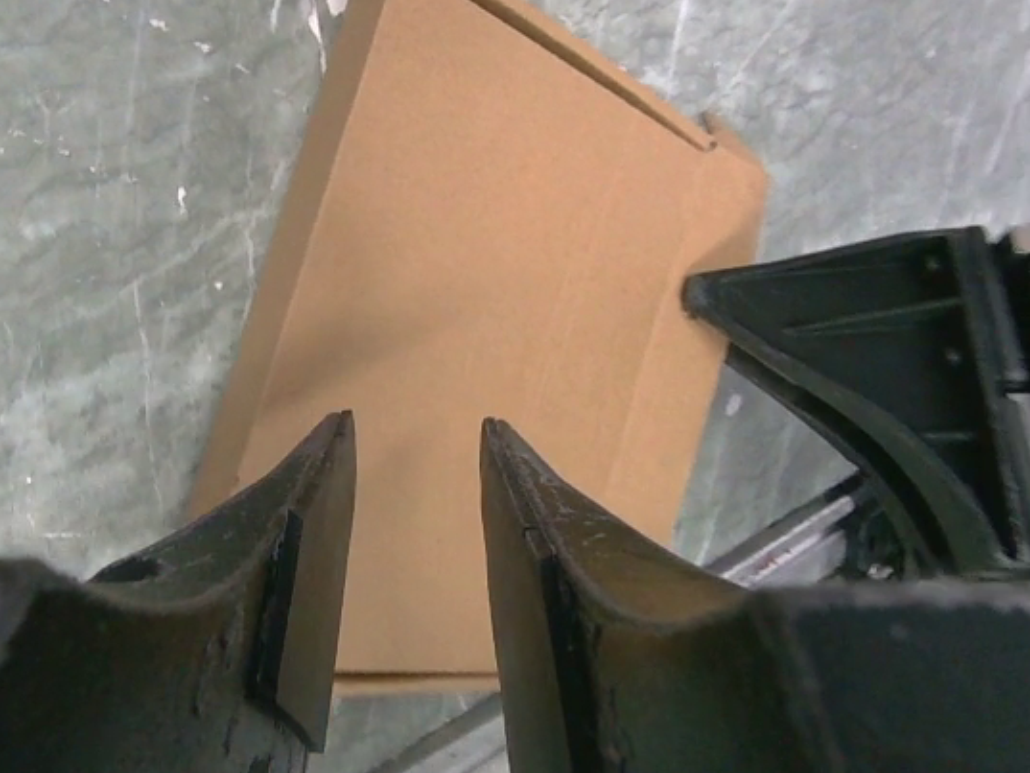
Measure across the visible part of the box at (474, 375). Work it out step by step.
Real size ~ 20.2 cm
Edges: (377, 689), (579, 40)
Apparent size = sqrt((579 - 377)**2 + (689 - 40)**2) = 680 px
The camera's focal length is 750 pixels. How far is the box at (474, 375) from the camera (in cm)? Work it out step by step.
Depth = focal length * real size / apparent size = 750 * 20.2 / 680 = 22.3 cm
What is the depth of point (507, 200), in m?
0.22
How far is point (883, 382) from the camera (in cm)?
22.6
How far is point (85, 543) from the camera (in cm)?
20.4
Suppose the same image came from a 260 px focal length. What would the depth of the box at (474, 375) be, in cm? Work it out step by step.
Depth = focal length * real size / apparent size = 260 * 20.2 / 680 = 7.7 cm
